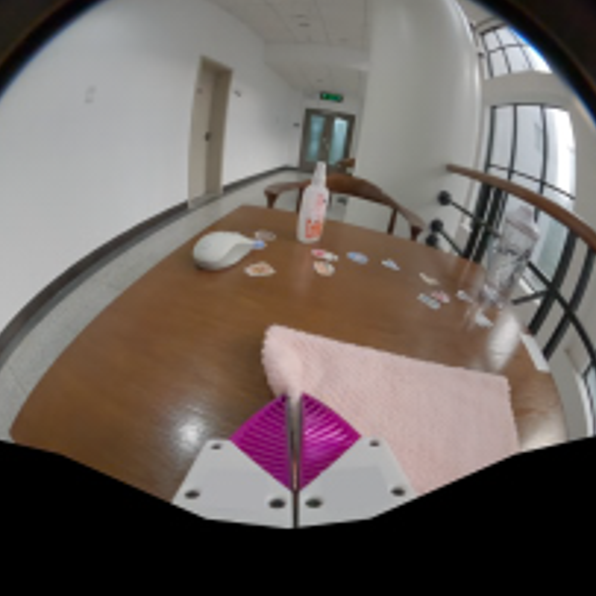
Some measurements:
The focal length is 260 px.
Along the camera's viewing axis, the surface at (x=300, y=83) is 4628 mm out.
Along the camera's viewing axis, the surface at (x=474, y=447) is 153 mm out.
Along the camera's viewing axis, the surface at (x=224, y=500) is 60 mm out.
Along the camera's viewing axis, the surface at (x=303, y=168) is 6468 mm out.
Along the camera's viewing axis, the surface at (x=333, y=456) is 91 mm out.
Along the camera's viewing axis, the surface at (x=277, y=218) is 572 mm out.
